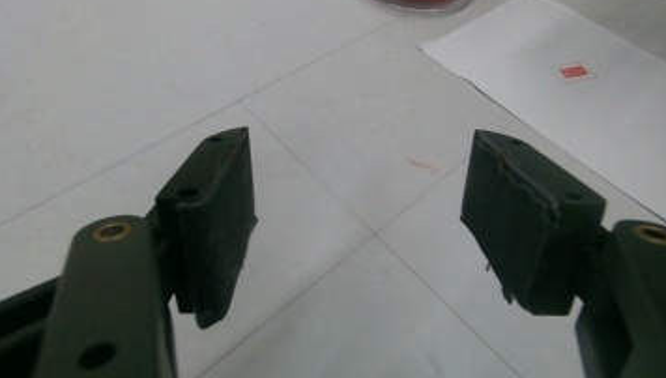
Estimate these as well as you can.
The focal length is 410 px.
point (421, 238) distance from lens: 15.9 cm.
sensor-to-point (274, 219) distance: 15.9 cm.
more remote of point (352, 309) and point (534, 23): Point (534, 23).
